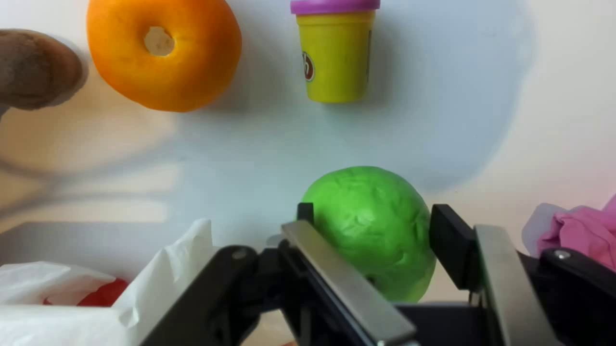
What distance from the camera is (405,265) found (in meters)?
0.145

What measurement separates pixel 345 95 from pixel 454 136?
4.20 inches

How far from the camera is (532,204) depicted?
297mm

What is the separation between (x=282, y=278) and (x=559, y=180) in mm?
282

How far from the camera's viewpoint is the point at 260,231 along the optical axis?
0.896 ft

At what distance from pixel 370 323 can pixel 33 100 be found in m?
0.213

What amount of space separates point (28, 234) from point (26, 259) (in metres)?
0.021

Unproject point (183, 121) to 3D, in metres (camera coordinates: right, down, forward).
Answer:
(-0.086, -0.037, 0.241)

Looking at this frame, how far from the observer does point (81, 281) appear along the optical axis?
233mm

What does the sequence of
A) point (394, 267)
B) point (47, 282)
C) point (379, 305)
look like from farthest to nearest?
point (47, 282) → point (394, 267) → point (379, 305)

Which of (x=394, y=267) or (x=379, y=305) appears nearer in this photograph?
(x=379, y=305)

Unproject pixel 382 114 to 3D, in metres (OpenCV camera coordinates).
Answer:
(0.053, -0.045, 0.258)

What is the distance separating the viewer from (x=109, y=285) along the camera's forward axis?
252 mm

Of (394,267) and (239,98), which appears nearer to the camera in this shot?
(394,267)

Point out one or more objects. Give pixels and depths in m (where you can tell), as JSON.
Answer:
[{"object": "green ball", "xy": [373, 202]}, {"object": "yellow tub", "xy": [337, 57], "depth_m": 0.201}, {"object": "orange fruit", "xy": [192, 62], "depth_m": 0.186}]

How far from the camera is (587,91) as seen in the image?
271 mm

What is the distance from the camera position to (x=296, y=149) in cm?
25.7

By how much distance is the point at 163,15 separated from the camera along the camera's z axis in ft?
0.582
